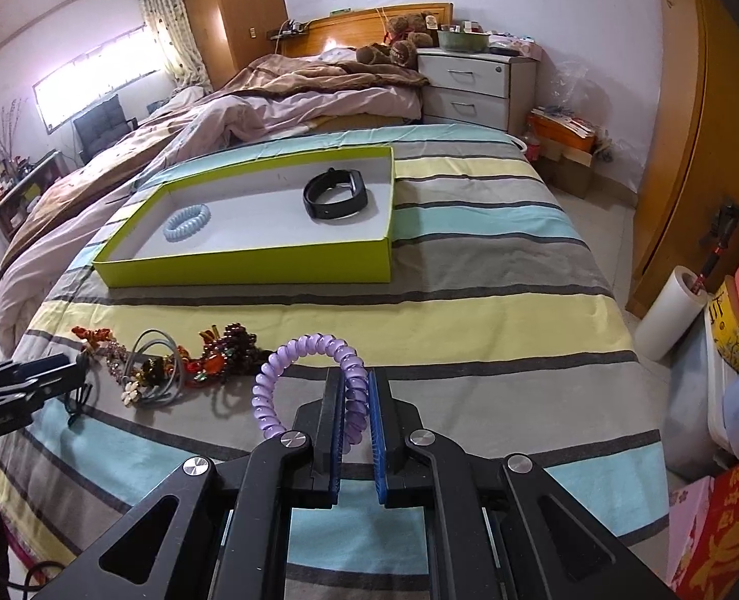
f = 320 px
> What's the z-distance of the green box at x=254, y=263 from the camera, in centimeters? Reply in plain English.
It's roughly 19.3 cm from the lens.
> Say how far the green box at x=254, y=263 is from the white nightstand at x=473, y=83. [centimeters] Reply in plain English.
Somewhere around 119.4 cm.
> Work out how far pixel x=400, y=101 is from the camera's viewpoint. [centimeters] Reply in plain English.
About 103.5 cm.
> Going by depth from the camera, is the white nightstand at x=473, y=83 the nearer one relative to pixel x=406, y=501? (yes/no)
No.
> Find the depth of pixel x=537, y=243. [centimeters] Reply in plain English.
It's roughly 20.7 cm from the lens.
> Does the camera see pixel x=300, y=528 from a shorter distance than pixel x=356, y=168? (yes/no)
Yes.
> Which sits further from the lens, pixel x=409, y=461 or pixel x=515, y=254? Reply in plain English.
That's pixel x=515, y=254.
